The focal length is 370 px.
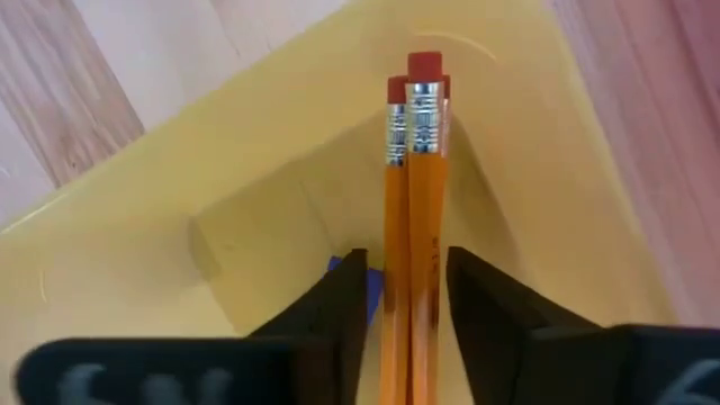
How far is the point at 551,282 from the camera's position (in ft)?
0.37

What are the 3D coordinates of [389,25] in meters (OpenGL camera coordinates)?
(0.007, 0.052, -0.105)

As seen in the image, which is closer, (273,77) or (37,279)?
(273,77)

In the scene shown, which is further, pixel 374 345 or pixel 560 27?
pixel 374 345

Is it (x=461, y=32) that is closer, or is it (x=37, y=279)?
(x=461, y=32)

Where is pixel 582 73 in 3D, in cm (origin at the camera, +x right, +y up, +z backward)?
(6.0, 3.7, -10.1)

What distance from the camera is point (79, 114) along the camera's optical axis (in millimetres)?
125

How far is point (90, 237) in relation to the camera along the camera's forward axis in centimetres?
13.4

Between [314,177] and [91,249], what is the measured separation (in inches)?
3.61

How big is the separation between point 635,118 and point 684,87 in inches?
0.55

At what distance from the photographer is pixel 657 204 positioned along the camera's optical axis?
0.10 meters

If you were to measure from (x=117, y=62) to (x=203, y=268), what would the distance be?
74 millimetres

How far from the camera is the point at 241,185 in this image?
0.399 feet

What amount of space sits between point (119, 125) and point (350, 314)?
108mm

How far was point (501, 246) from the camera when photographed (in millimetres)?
114

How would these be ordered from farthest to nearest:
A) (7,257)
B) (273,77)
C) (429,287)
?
(7,257), (273,77), (429,287)

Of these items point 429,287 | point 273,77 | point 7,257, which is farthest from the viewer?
point 7,257

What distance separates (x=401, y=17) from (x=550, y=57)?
0.04m

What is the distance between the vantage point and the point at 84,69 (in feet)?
0.40

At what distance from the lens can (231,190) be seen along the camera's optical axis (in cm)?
12.2

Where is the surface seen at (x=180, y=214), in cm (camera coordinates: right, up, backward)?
(-6.5, -0.3, -12.7)

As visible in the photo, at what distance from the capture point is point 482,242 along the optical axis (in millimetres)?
114
